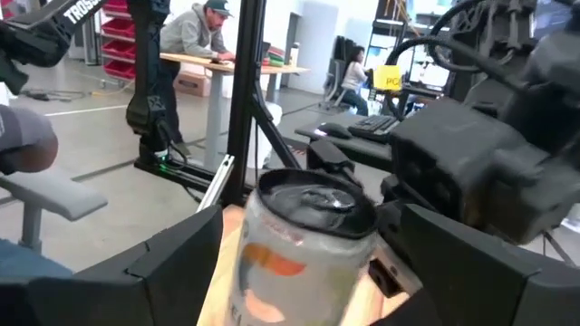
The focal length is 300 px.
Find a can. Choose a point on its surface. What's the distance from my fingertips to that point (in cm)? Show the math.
Where the fingertips would meet: pixel (316, 214), depth ≈ 10.9 cm
Can: pixel (309, 229), depth ≈ 10.2 cm
Ahead = object depth - fingertip depth = 10.2 - 10.9 = -0.7 cm
Right of the fingertips ≈ -0.3 cm
Down from the fingertips ≈ 0.4 cm
Distance = √(ahead² + right² + down²) = √((-0.7)² + (-0.3)² + 0.4²) = 0.9 cm
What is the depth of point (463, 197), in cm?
12.5
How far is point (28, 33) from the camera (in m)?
0.429
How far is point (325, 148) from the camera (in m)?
0.205
